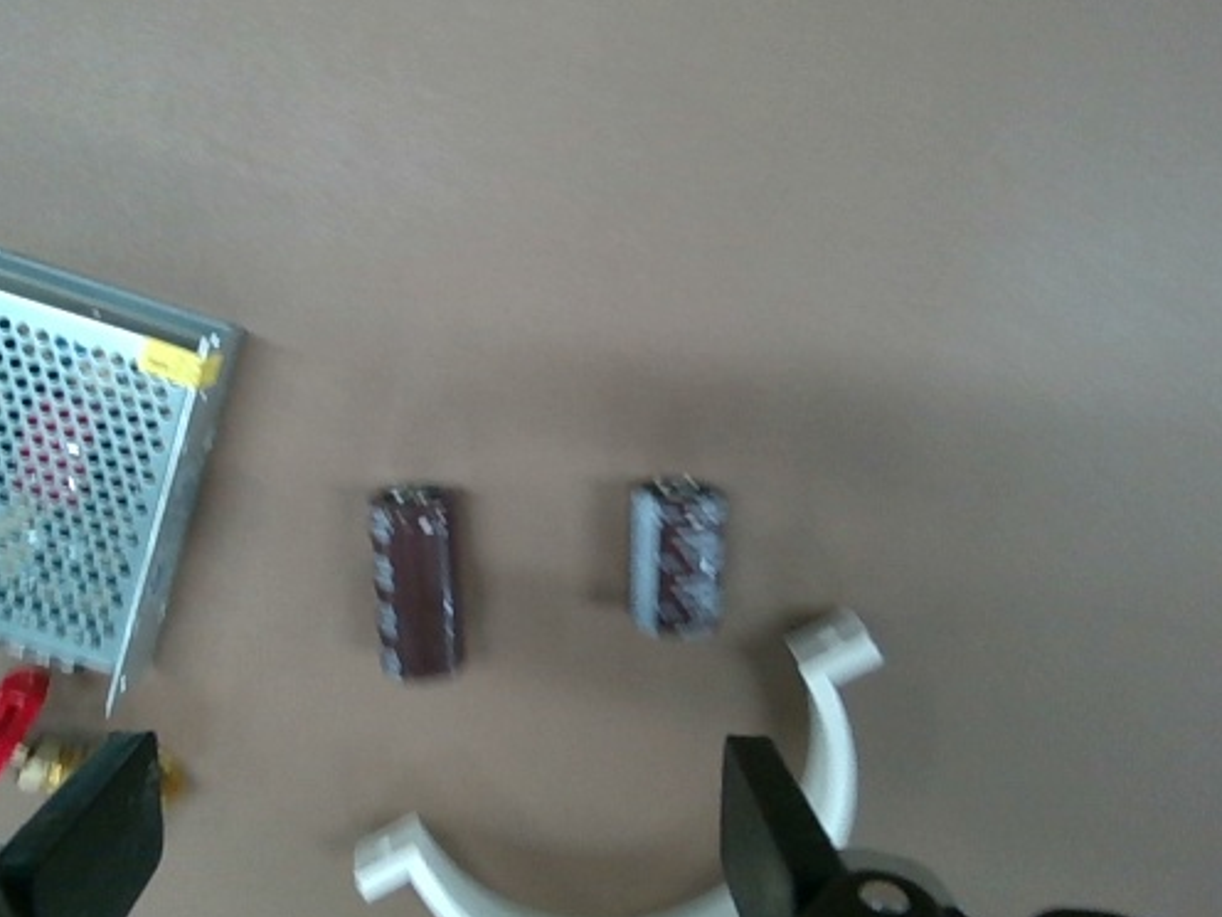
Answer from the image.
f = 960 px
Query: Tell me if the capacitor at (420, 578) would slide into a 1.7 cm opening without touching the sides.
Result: Nope
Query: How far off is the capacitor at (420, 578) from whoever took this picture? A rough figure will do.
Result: 32 cm
